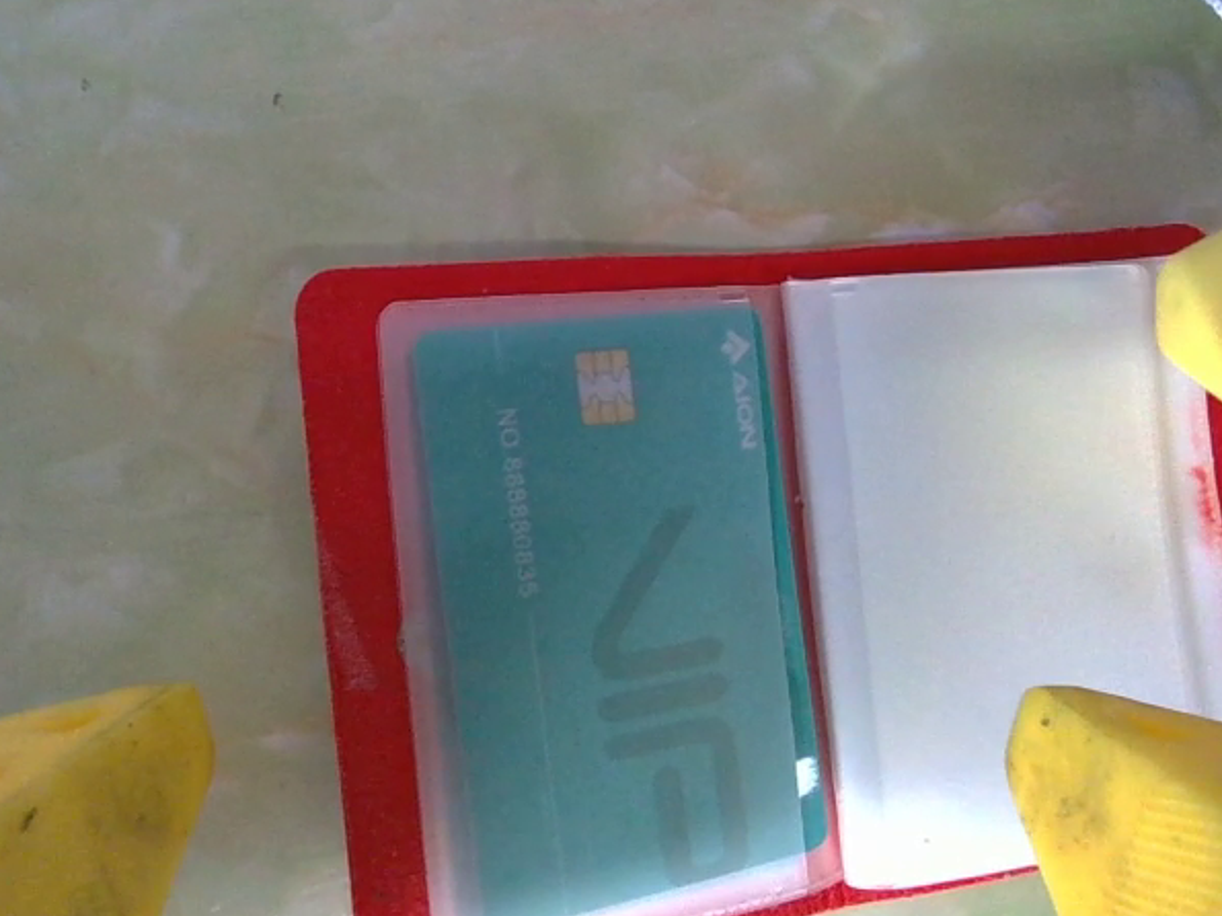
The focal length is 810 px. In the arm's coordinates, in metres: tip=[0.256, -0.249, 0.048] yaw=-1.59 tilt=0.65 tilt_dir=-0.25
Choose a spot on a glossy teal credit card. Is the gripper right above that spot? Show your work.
Glossy teal credit card: pixel (598, 608)
Where the gripper would land: (579, 645)
Error right in the picture ≈ 0.003 m
Error up in the picture ≈ 0.005 m
Picture right, in the arm's axes = (cos(yaw), sin(yaw)) = (cos(-1.59), sin(-1.59)) = (-0.019, -1.000)
Picture up, in the arm's axes = (-sin(yaw), cos(yaw)) = (1.000, -0.019)
Move = error right * picture right + error up * picture up = 0.003 * (-0.019, -1.000) + 0.005 * (1.000, -0.019) = (0.005, -0.003) m
New position = tip + move = (0.256, -0.249) + (0.005, -0.003) = (0.261, -0.252) m
Distance to move = sqrt(0.005^2 + (-0.003)^2) = 0.006 m
Lined up (within 0.02 m)? 0.006 < 0.02, so yes
